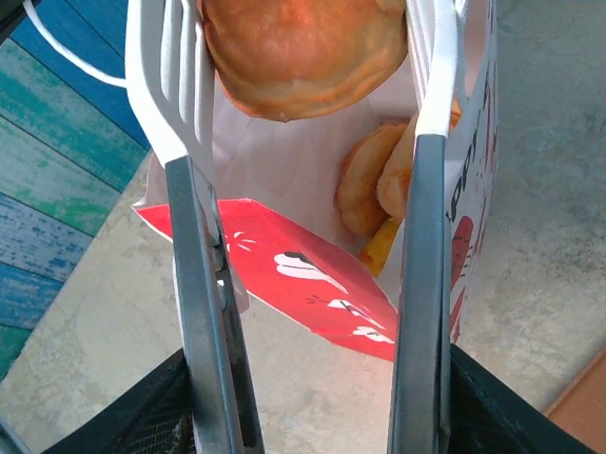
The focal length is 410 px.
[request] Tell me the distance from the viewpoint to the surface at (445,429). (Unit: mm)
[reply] 74mm
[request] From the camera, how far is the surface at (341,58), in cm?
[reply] 12.8cm
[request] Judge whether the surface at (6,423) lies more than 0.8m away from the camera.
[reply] No
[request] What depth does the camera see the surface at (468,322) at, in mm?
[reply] 348mm
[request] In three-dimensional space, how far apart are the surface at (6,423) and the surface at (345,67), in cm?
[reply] 60.1cm
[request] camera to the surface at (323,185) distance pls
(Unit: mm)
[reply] 323mm
